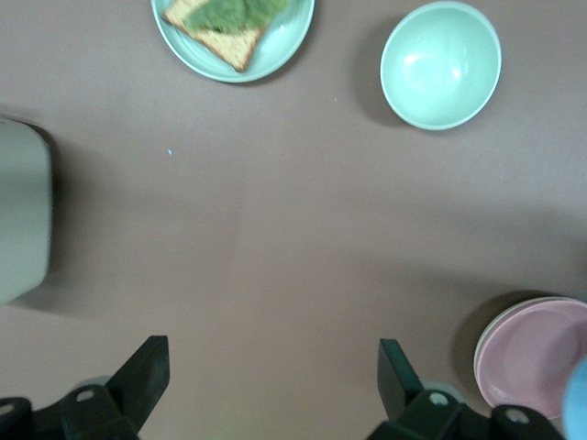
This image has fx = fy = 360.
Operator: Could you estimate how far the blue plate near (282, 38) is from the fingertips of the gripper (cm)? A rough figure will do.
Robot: Approximately 40 centimetres.
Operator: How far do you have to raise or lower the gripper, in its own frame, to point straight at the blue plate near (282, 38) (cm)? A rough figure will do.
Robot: 27 centimetres up.
